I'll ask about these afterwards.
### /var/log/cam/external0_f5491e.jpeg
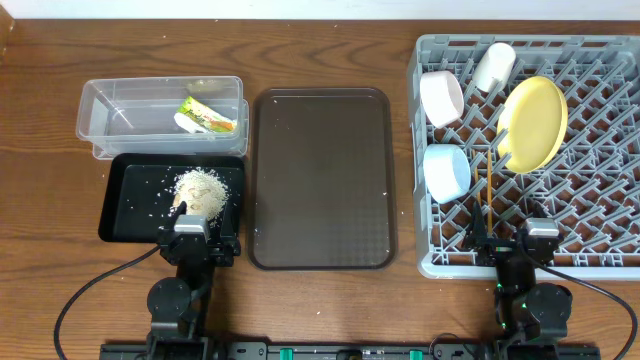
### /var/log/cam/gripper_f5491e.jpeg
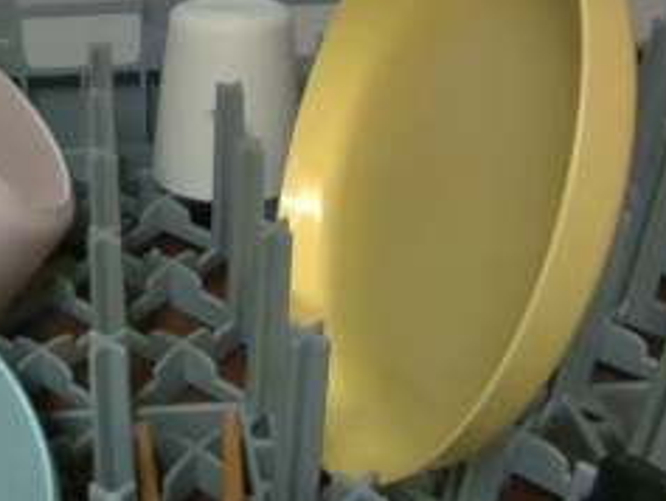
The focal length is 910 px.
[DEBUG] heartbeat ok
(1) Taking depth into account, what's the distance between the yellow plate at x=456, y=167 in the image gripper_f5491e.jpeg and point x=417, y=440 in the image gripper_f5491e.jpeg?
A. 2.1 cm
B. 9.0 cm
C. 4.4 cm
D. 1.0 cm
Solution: B
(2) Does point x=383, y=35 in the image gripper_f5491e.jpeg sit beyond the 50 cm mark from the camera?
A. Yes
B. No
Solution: B
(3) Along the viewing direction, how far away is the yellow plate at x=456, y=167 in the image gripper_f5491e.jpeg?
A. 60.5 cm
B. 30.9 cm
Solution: B
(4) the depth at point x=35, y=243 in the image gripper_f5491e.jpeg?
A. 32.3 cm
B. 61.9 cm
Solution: A
